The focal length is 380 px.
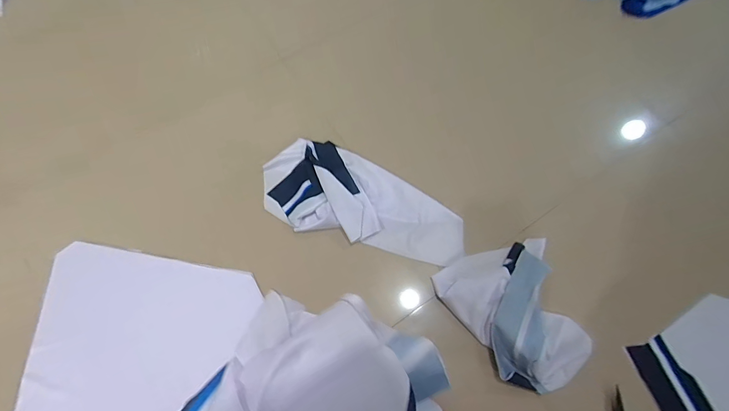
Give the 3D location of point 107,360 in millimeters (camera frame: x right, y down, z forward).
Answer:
(-420, 252, 618)

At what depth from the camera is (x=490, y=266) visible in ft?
2.229

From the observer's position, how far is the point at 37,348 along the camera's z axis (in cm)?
60.7

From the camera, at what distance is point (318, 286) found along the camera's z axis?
733 mm

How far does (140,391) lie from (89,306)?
0.541ft

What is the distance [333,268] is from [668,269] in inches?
23.18

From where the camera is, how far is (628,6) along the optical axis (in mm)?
1024

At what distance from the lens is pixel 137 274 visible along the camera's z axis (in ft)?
2.179

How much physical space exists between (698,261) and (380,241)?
50.9cm

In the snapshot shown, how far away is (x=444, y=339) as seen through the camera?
26.07 inches

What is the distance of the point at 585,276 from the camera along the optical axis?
2.683 ft

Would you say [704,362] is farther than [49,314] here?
Yes

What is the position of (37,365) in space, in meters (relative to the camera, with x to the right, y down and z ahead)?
(-0.516, 0.253, 0.597)

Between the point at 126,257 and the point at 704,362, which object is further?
the point at 704,362

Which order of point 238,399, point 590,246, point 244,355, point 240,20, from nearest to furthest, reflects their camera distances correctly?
point 238,399 < point 244,355 < point 590,246 < point 240,20

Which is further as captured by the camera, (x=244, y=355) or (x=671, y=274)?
(x=671, y=274)

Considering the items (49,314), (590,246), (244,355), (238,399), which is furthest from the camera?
(590,246)

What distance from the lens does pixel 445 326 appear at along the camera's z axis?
0.655 meters

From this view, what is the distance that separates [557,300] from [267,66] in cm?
88.6

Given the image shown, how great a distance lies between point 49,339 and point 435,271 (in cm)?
64.9

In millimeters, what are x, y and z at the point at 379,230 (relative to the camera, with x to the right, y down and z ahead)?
(27, 46, 693)

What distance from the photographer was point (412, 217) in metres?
0.702

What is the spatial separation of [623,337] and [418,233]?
0.609 m
